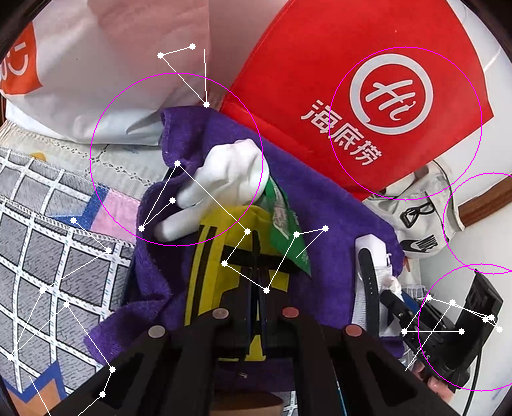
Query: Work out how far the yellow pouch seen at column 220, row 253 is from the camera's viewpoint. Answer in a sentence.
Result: Seen from the camera, the yellow pouch seen at column 220, row 253 lies at a depth of 11.8 centimetres.
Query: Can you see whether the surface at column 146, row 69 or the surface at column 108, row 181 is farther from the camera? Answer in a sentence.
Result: In terms of distance to the camera, between the surface at column 146, row 69 and the surface at column 108, row 181 the larger belongs to the surface at column 108, row 181.
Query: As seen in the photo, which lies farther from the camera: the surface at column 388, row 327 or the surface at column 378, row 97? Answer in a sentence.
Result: For the surface at column 388, row 327 versus the surface at column 378, row 97, the deeper object is the surface at column 388, row 327.
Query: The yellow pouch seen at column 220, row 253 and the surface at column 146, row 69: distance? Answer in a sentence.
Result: The actual distance between the yellow pouch seen at column 220, row 253 and the surface at column 146, row 69 is close to 12.6 centimetres.
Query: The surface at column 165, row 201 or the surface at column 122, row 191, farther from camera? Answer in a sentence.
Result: Depth comparison of the surface at column 165, row 201 and the surface at column 122, row 191: the farther is the surface at column 122, row 191.
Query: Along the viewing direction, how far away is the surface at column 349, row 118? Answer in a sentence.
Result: The surface at column 349, row 118 is at a depth of 15.9 centimetres.
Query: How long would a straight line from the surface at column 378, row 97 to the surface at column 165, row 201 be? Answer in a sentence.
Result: Going straight from the surface at column 378, row 97 to the surface at column 165, row 201 covers 18.4 centimetres.
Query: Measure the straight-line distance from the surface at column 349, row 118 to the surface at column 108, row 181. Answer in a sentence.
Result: The real-world distance between the surface at column 349, row 118 and the surface at column 108, row 181 is approximately 21.4 centimetres.
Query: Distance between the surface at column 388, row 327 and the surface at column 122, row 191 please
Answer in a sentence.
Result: The Euclidean distance from the surface at column 388, row 327 to the surface at column 122, row 191 measures 33.6 centimetres.
